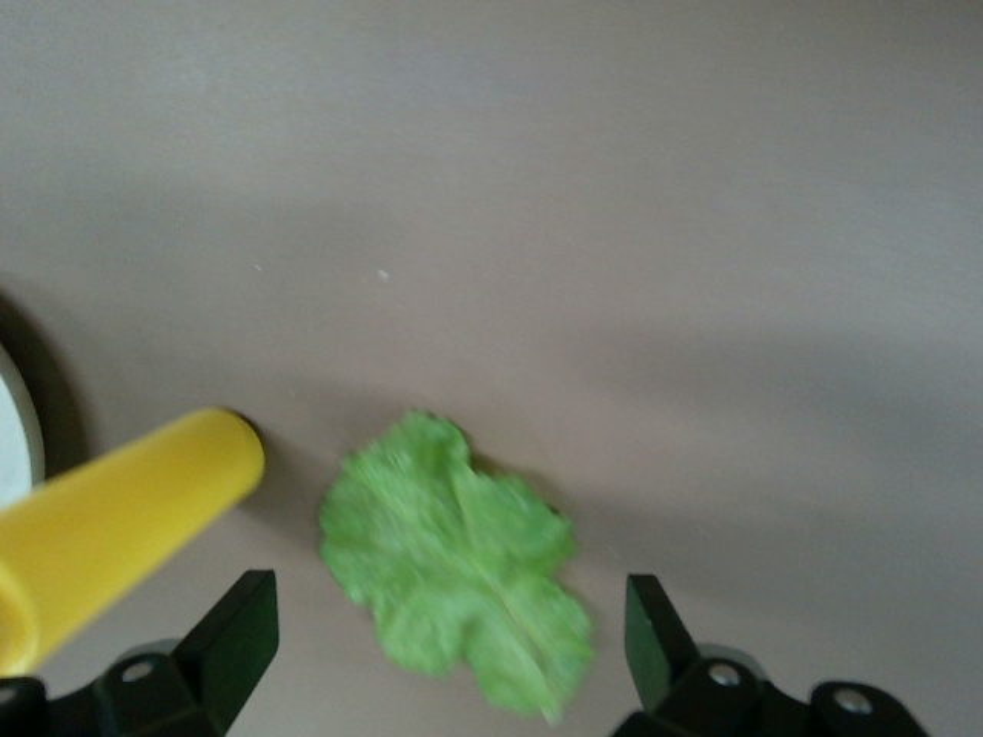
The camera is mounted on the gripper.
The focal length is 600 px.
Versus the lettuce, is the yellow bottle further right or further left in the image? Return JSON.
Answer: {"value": "left"}
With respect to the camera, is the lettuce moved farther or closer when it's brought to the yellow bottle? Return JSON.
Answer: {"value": "closer"}
